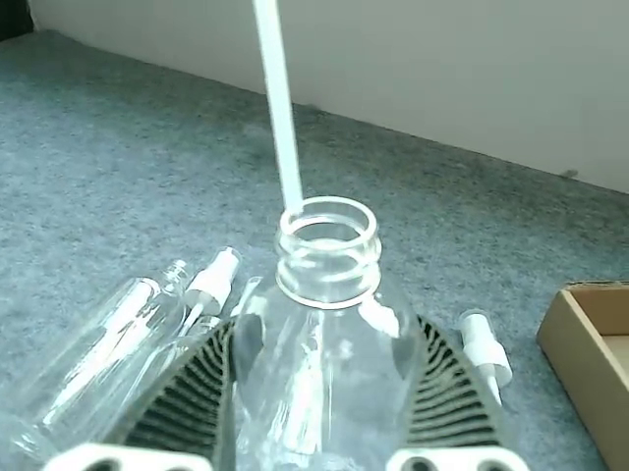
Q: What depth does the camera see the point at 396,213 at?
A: 35.7 cm
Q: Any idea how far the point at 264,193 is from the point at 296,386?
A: 27.7 cm
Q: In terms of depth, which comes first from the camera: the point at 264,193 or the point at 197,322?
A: the point at 197,322
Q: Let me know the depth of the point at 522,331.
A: 27.0 cm
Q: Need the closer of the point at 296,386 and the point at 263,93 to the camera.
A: the point at 296,386
